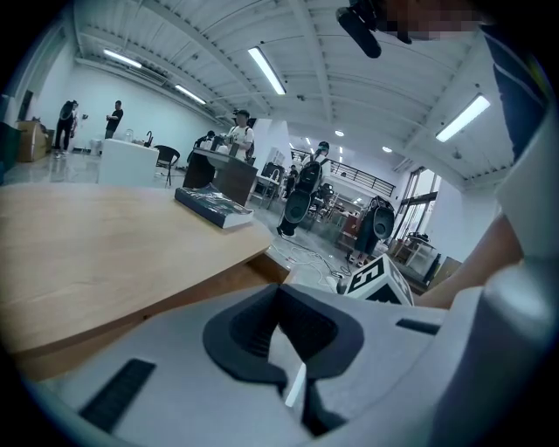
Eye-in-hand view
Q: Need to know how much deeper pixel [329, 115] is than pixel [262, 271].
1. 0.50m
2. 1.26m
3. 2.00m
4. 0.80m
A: 3
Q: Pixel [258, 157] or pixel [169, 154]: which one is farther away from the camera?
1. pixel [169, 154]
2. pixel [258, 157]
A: 2
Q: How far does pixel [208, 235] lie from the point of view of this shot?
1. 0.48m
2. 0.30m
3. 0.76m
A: 2
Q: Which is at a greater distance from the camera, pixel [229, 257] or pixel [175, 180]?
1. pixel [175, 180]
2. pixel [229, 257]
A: 1
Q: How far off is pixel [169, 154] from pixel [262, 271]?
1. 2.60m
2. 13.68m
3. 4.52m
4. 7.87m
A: 1
